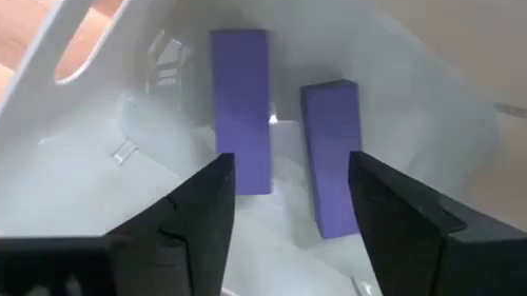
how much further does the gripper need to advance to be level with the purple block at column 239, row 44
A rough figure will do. About 54 mm along the axis.
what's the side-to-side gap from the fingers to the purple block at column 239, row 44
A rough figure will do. Something like 21 mm left.
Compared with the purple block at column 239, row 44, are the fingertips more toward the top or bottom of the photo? The fingertips are closer to the bottom edge than the purple block at column 239, row 44.
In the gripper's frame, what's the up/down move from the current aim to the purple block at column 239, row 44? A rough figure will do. Target offset 29 mm up.
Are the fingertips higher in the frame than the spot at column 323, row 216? Yes.
